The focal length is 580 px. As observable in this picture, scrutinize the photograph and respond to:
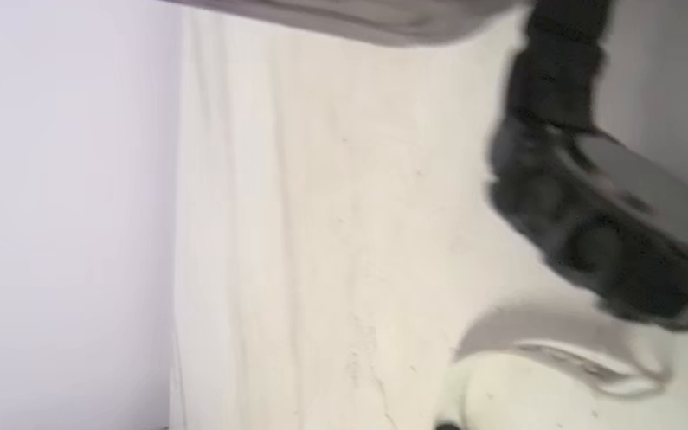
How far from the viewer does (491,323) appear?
20.6 centimetres

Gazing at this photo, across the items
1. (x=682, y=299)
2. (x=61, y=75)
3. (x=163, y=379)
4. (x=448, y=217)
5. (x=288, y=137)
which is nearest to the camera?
(x=682, y=299)

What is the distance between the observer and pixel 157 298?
2.346 feet

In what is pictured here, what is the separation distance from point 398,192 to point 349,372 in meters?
0.10

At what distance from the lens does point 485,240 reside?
0.672 feet

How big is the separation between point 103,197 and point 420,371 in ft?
1.48

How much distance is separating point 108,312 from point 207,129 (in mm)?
332

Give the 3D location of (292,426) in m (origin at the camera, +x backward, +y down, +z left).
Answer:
(-0.385, 0.137, 0.036)

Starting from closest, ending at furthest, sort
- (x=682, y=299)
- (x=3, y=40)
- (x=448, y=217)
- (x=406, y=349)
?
(x=682, y=299) → (x=448, y=217) → (x=406, y=349) → (x=3, y=40)

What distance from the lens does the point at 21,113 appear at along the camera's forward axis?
19.82 inches

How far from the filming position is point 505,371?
201 mm

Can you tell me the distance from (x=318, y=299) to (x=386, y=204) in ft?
0.30

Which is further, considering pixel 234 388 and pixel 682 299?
pixel 234 388

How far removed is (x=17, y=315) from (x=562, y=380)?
0.64 m

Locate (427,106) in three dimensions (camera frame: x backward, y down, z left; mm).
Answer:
(-228, -36, -31)

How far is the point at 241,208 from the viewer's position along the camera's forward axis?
0.43 metres

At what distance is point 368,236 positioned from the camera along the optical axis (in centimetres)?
27.5

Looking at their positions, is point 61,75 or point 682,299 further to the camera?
point 61,75

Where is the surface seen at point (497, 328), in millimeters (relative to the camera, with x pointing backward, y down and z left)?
(-204, 38, -53)

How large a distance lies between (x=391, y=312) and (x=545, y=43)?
150mm

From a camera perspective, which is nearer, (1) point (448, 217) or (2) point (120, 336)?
(1) point (448, 217)

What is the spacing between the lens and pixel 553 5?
134mm

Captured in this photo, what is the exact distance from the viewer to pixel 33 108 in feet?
1.66
